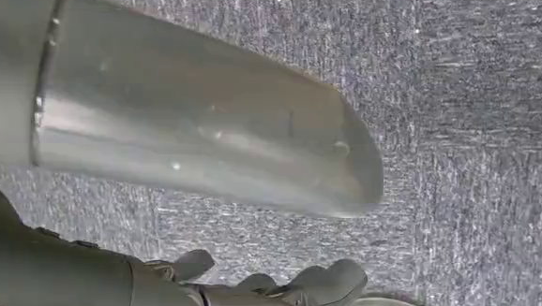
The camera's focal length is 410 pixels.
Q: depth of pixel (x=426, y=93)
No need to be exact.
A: ~24 in.
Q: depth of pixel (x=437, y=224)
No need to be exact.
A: ~25 in.
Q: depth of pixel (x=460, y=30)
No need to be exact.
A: ~22 in.
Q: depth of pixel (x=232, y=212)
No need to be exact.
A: ~30 in.
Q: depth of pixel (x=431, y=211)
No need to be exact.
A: ~25 in.
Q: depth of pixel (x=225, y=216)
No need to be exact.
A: ~30 in.
